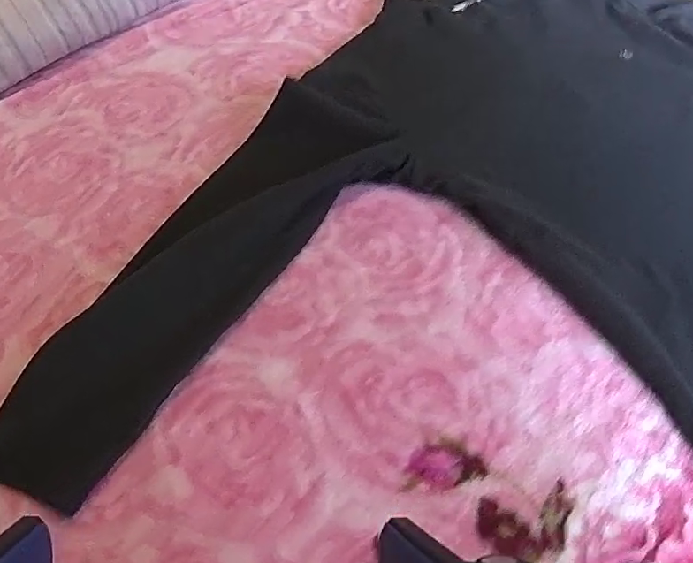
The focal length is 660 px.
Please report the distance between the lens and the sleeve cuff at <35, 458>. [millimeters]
410 millimeters

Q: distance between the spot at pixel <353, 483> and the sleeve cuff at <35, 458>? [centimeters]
22.2 centimeters

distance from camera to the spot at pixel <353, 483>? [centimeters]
40.5 centimeters

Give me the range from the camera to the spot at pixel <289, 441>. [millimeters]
424 millimeters

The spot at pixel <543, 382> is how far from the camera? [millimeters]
443 millimeters

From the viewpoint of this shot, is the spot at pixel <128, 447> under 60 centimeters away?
yes

